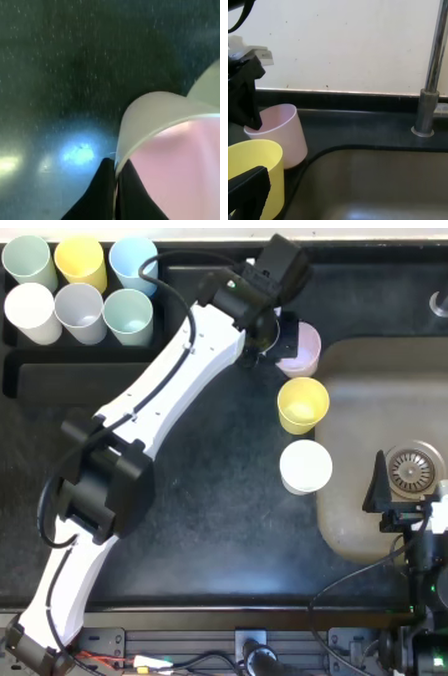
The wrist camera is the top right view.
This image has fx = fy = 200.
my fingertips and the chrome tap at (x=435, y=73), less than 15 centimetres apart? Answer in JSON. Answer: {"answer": false}
